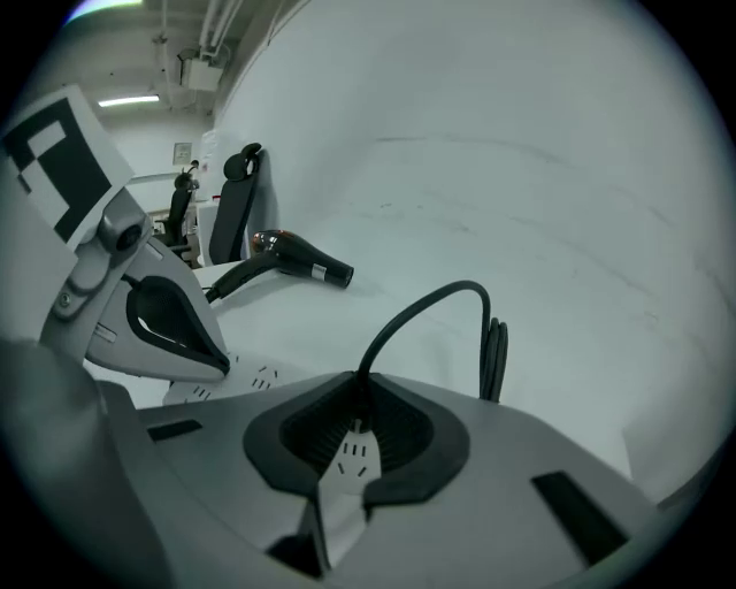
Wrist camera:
- depth order the point at (505,283) vs the point at (312,237) - farther: The point at (312,237)
- viewer distance to the point at (321,190): 42.3 cm
- excess range of the point at (426,322) relative to the point at (499,209): 9.5 cm
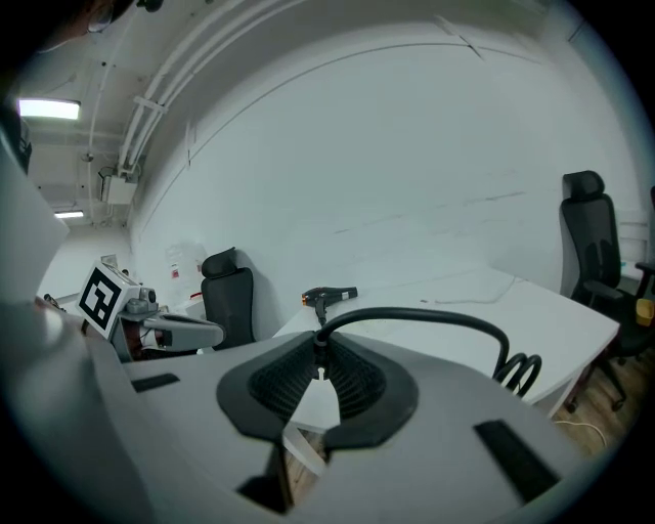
- depth order the point at (377,178) vs the point at (258,187) - farther: The point at (258,187)
- viewer distance to the point at (296,127): 69.5 cm
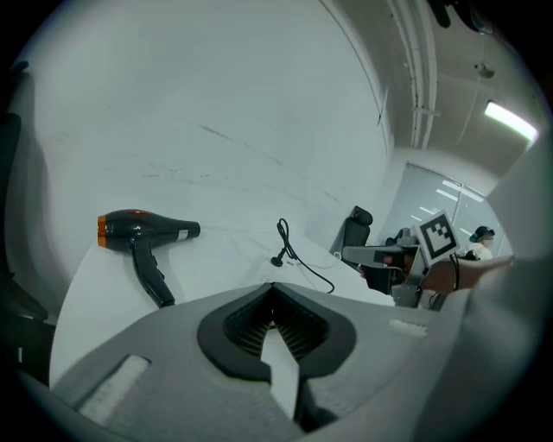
- depth order the point at (259,289) vs the point at (209,197) - farther: The point at (209,197)
- viewer distance to the point at (225,264): 30.3 cm
